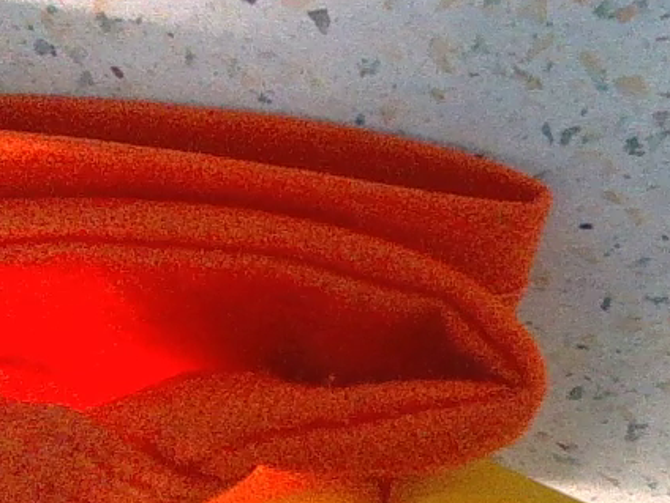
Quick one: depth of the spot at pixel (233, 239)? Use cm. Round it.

Approximately 7 centimeters.

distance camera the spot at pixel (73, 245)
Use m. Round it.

0.08 meters or so.

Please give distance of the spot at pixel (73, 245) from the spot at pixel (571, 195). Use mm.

Straight line: 60 millimeters.

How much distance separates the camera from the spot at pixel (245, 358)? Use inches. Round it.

3 inches or so.

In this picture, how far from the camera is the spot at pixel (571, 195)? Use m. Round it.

0.07 meters from the camera.

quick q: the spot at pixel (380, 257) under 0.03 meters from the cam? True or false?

false

